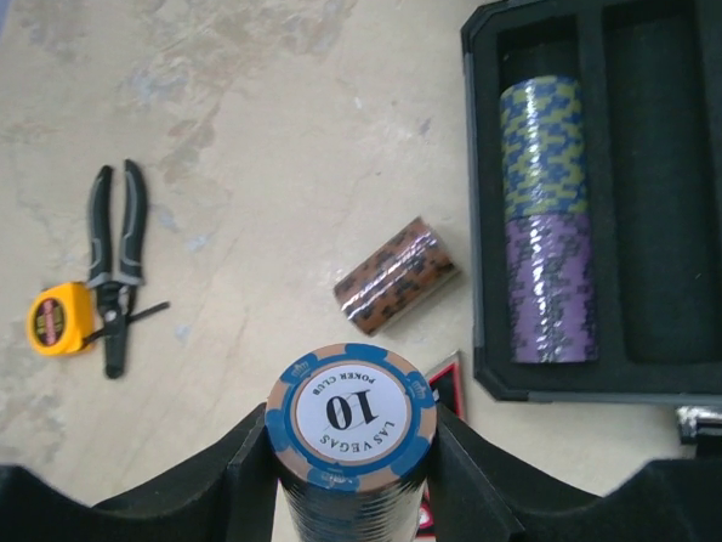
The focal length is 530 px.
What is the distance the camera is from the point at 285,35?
0.397 meters

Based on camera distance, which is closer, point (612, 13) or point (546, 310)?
point (546, 310)

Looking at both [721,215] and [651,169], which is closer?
[721,215]

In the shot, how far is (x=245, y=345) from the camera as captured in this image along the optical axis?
14.87 inches

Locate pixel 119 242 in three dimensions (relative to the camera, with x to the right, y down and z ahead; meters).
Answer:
(-0.201, -0.024, 0.436)

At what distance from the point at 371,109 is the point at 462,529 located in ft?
1.042

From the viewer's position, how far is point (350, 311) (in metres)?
0.307

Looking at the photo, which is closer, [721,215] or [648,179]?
[721,215]

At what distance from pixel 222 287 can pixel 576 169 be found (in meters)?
0.258

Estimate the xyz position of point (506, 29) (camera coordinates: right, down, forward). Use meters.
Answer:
(0.077, -0.128, 0.280)

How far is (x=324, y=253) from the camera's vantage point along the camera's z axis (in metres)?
0.362

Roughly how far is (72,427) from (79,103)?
0.936 ft

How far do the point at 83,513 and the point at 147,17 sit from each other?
507mm

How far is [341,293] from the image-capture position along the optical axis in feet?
1.025

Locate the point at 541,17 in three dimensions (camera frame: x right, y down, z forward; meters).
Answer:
(0.093, -0.130, 0.271)

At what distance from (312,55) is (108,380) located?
302 mm

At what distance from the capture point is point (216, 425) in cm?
38.0

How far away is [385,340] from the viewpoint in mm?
338

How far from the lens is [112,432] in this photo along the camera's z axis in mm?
417

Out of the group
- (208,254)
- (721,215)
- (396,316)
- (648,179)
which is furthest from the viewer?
(208,254)

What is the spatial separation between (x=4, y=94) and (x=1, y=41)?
0.059m

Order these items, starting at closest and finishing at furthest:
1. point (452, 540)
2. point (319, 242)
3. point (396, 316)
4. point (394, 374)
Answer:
point (452, 540), point (394, 374), point (396, 316), point (319, 242)

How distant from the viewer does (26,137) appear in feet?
1.644
